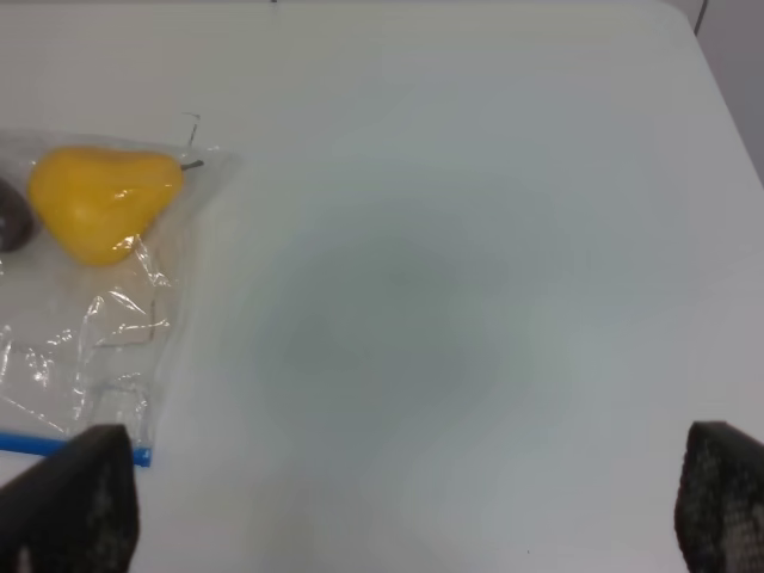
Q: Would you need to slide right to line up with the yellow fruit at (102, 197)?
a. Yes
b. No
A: b
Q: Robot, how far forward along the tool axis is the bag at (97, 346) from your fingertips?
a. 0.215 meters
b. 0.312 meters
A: b
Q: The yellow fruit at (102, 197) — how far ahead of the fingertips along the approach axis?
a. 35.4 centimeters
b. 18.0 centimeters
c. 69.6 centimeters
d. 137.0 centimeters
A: a
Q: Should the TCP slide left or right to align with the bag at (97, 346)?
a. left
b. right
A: a
